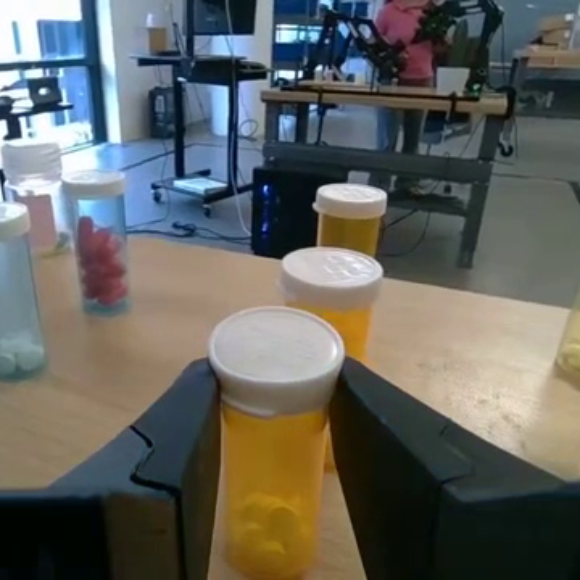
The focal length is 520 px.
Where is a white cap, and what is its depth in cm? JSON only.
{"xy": [274, 345], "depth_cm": 10.1}
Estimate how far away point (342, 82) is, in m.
2.88
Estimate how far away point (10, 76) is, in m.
4.07
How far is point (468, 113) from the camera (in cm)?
249.5
